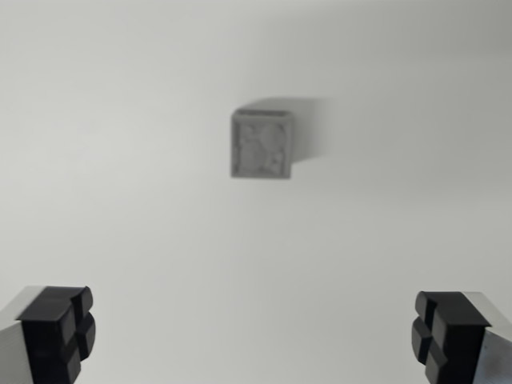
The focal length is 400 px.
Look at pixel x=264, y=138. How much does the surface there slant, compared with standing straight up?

84°

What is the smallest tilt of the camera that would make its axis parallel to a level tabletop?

74°

